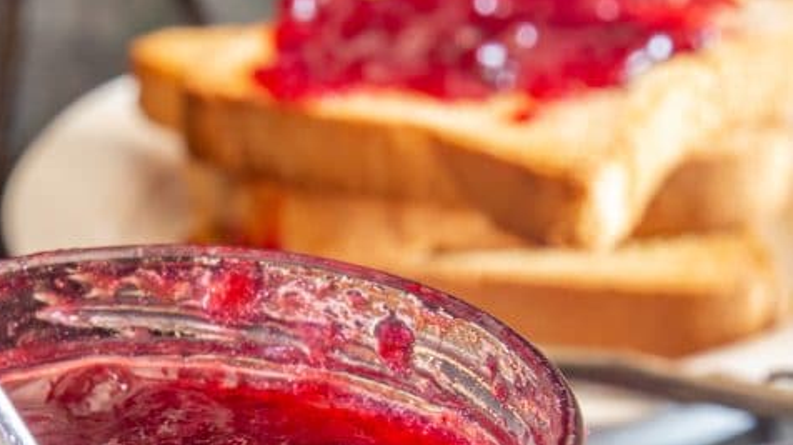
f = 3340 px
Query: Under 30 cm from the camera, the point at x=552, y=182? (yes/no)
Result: No
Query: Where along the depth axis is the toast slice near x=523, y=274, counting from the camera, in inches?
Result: Approximately 20.5 in
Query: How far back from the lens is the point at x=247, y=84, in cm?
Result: Approximately 55.9 cm
